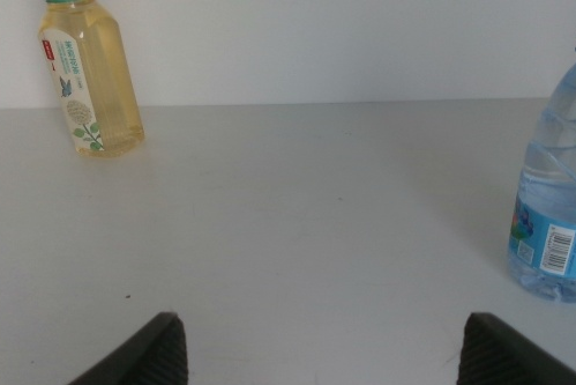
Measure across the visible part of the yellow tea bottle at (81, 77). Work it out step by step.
Physical size ≈ 7.1 cm
Endpoints: (54, 85), (128, 66)
Apparent size = √((128 − 54)² + (85 − 66)²) = 76 px
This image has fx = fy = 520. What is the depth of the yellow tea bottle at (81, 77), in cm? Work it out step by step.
Depth = focal length × physical size / apparent size = 520 × 7.1 / 76 = 48.6 cm
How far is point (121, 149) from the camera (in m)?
0.537
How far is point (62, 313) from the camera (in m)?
0.349
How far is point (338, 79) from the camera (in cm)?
60.8
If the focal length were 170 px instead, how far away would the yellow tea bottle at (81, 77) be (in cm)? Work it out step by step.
Depth = focal length × physical size / apparent size = 170 × 7.1 / 76 = 15.9 cm
